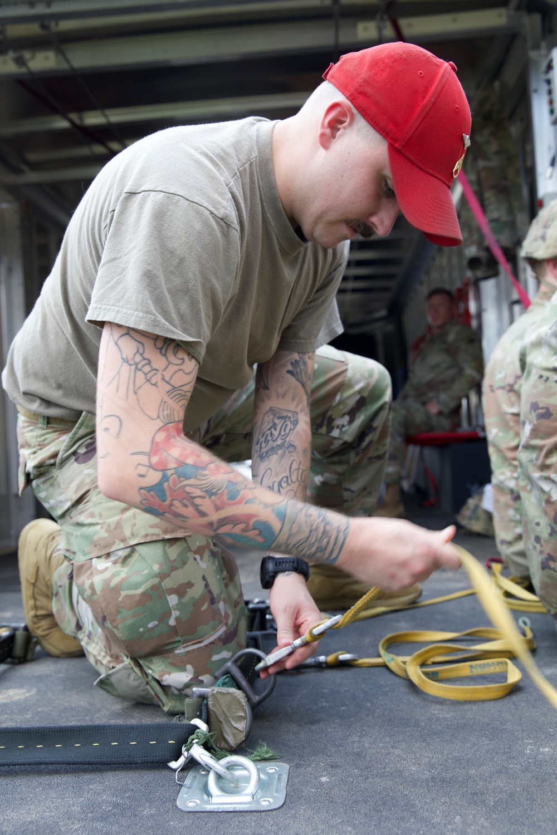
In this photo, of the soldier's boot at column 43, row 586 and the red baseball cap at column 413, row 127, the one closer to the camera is the red baseball cap.
